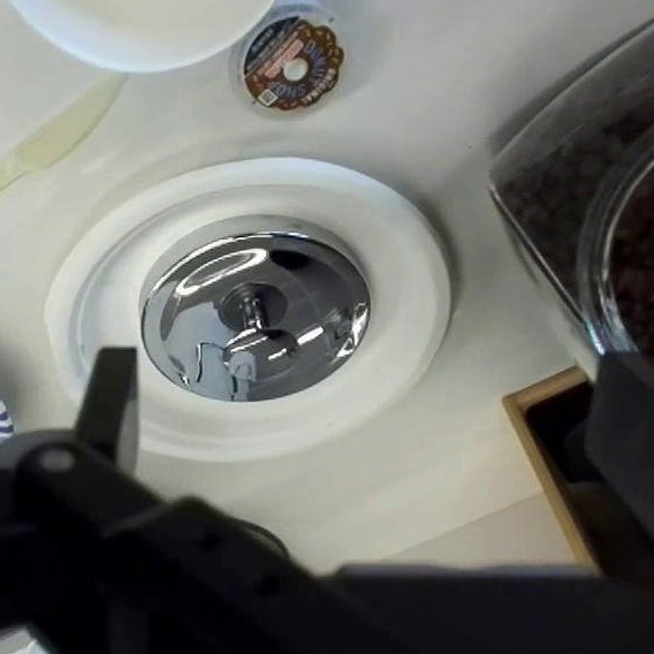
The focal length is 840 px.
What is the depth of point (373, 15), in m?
0.370
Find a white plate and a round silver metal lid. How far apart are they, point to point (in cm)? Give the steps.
White plate: pixel (199, 427), depth ≈ 53.5 cm
Round silver metal lid: pixel (256, 312), depth ≈ 47.7 cm
Difference across the image ≈ 8.1 cm
Depth difference = 53.5 − 47.7 = 5.8 cm
Straight-line distance = √(difference across the image² + depth difference²) = √(8.1² + 5.8²) = 10.0 cm
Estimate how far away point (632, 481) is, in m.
0.144
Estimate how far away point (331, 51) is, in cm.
33.3
